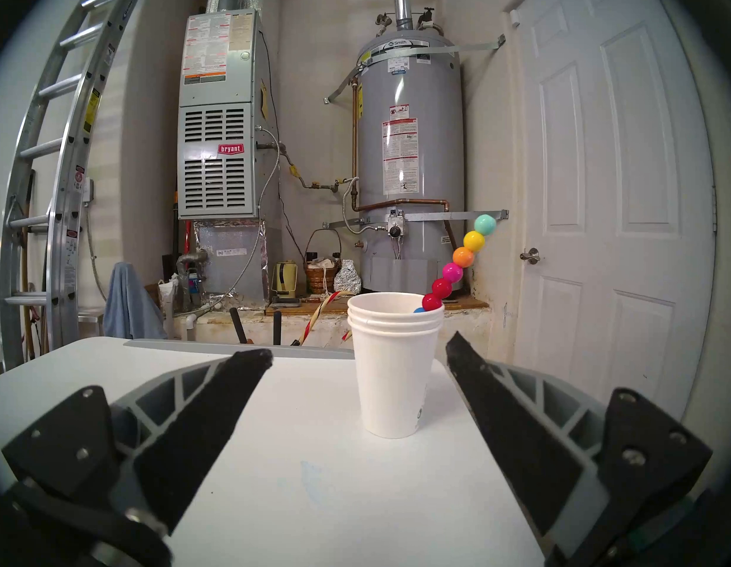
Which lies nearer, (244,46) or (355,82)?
(244,46)

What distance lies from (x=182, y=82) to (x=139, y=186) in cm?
55.6

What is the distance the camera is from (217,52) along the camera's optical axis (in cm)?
110.5

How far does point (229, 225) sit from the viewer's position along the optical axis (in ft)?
4.505

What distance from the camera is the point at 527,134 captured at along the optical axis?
45.64 inches

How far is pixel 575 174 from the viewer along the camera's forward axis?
0.935 metres

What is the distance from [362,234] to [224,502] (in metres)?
1.507

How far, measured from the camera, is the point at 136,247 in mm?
1274

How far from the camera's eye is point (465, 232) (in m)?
1.674

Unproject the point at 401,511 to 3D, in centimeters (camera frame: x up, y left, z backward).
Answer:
(-15.8, -2.6, -18.2)

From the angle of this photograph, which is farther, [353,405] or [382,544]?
[353,405]

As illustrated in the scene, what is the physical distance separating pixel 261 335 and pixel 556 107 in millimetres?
1554

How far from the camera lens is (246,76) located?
1141 millimetres

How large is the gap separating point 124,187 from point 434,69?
1.644 meters

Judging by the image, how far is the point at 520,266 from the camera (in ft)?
4.195

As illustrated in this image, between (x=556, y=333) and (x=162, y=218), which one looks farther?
(x=162, y=218)

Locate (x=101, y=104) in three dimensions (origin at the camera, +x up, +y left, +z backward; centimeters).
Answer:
(83.7, 123.5, -102.1)

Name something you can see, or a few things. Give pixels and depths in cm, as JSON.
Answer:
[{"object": "marker", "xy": [459, 268], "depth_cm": 24.6}]
